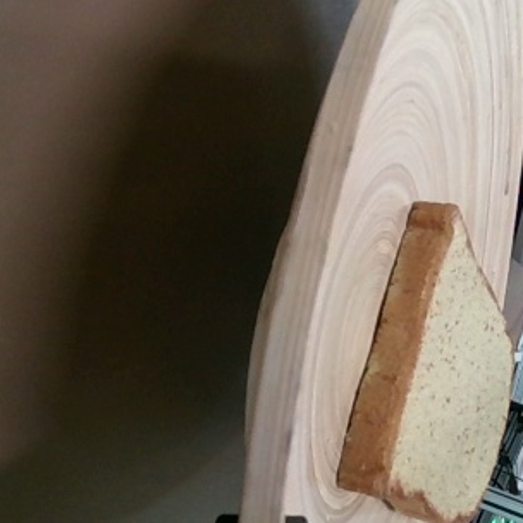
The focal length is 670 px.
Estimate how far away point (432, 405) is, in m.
0.227
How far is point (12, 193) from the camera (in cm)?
13.5
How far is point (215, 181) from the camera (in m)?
0.200
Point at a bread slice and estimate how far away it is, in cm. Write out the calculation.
Position in the image: (429, 412)
Edge pixels: (402, 512), (475, 257)
Size in the image = √((475 − 402)² + (512 − 257)²) = 265 px
Real size ≈ 9.4 cm
Distance = focal length × real size / size in the image = 670 × 9.4 / 265 = 23.8 cm
